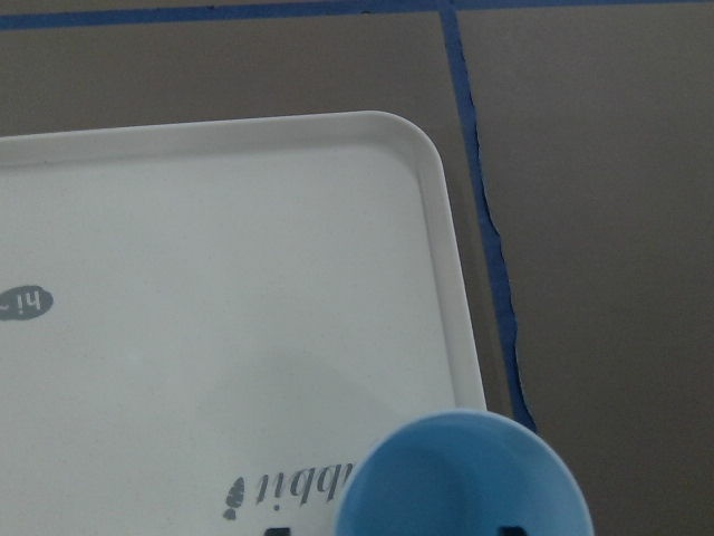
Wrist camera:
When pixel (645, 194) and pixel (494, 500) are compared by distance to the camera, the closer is pixel (494, 500).
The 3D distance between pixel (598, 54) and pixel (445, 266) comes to 163 mm.
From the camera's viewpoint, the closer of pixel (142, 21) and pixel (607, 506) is pixel (607, 506).
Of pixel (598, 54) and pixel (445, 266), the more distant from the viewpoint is pixel (598, 54).
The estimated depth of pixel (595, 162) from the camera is 281 mm.
